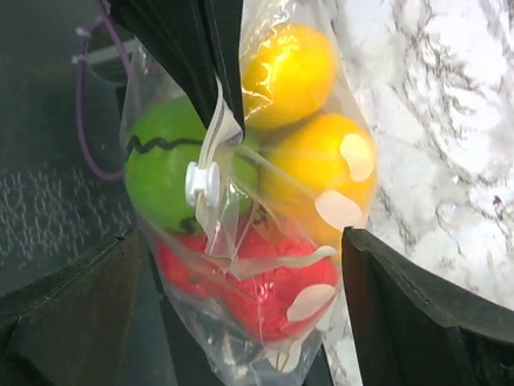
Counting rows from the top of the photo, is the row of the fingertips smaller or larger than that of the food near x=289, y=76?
larger
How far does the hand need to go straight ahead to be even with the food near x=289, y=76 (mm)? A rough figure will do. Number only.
93
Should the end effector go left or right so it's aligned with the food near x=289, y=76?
right
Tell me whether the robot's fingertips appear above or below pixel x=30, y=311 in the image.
above
